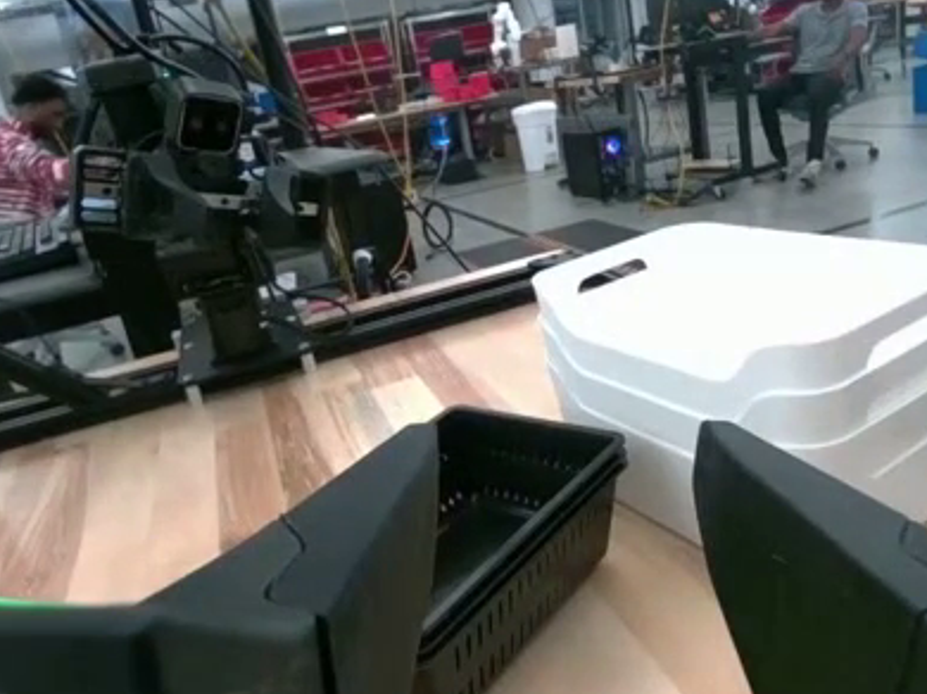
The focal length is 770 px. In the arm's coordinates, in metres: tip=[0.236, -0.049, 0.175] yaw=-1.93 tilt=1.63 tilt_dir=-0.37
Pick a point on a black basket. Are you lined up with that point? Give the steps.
Black basket: pixel (526, 467)
Spot straight below the gripper: below the image
Gap right in the image ≈ -0.022 m
Gap up in the image ≈ 0.284 m
Image right, in the arm's axes = (cos(yaw), sin(yaw)) = (cos(-1.93), sin(-1.93)) = (-0.352, -0.936)
Image up, in the arm's axes = (-sin(yaw), cos(yaw)) = (0.936, -0.352)
Move = gap right * image right + gap up * image up = -0.022 * (-0.352, -0.936) + 0.284 * (0.936, -0.352) = (0.274, -0.079) m
Target = tip + move = (0.236, -0.049) + (0.274, -0.079) = (0.510, -0.128) m
Length of the move = sqrt(0.274^2 + (-0.079)^2) = 0.285 m
Lined up (within 0.02 m)? 0.285 >= 0.02, so no
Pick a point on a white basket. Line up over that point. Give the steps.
White basket: pixel (754, 312)
Spot straight below the gripper: below the image
Gap right in the image ≈ 0.128 m
Gap up in the image ≈ 0.353 m
Image right, in the arm's axes = (cos(yaw), sin(yaw)) = (cos(-1.93), sin(-1.93)) = (-0.352, -0.936)
Image up, in the arm's axes = (-sin(yaw), cos(yaw)) = (0.936, -0.352)
Move = gap right * image right + gap up * image up = 0.128 * (-0.352, -0.936) + 0.353 * (0.936, -0.352) = (0.285, -0.244) m
Target = tip + move = (0.236, -0.049) + (0.285, -0.244) = (0.521, -0.293) m
Length of the move = sqrt(0.285^2 + (-0.244)^2) = 0.375 m
Lined up before the move (within 0.02 m)? 0.375 >= 0.02, so no
